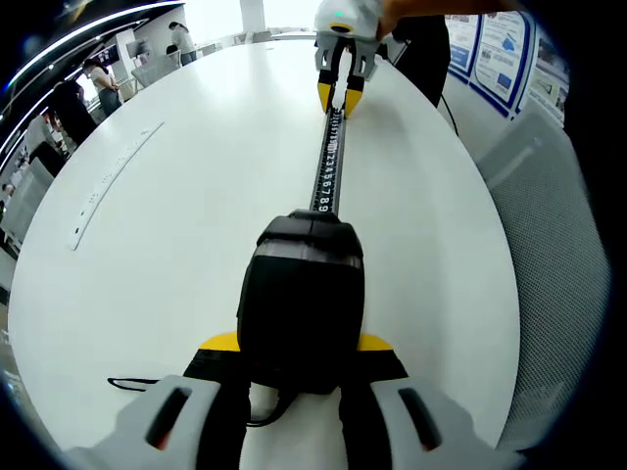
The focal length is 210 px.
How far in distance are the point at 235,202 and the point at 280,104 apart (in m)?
0.218

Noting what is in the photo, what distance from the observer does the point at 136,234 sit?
167mm

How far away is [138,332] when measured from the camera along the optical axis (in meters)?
0.118

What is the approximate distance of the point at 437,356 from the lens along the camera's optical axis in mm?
113

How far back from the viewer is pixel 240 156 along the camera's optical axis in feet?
0.722

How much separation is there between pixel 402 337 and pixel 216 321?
0.443 ft

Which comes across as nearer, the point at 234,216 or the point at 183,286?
the point at 183,286

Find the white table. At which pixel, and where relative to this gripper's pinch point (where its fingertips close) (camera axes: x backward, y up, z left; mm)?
(195, 195), offset (-75, 100, 117)

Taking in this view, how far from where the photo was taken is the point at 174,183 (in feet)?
0.660

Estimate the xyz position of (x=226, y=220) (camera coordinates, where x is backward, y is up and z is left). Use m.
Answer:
(-0.174, 0.013, 0.069)

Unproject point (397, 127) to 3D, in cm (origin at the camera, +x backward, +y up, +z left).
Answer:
(-26.3, 16.5, -14.1)

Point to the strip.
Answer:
[112,177]

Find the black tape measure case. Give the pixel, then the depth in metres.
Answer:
(301, 295), 0.073 metres

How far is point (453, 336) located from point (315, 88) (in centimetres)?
44.4

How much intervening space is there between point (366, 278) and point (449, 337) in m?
0.089

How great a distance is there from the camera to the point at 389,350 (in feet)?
0.262

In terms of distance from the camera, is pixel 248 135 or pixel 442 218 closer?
pixel 442 218

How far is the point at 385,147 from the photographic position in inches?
9.15

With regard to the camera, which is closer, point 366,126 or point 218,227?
point 218,227

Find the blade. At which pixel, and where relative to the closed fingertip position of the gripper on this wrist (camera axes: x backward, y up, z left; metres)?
[327, 166], offset (-0.087, 0.129, -0.020)

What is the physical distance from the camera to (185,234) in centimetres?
16.7
